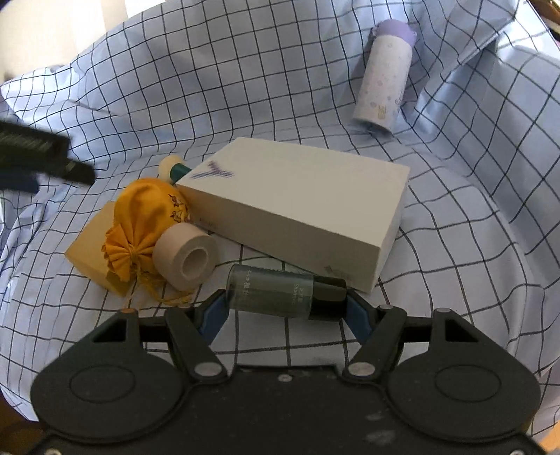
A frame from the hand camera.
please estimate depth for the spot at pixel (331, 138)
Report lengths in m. 0.34 meters
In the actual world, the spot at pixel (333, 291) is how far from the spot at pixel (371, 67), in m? 0.32 meters
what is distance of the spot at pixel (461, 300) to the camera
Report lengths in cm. 16 centimeters
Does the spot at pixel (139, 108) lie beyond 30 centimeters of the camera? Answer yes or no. Yes
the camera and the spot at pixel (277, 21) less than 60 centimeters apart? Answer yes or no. Yes
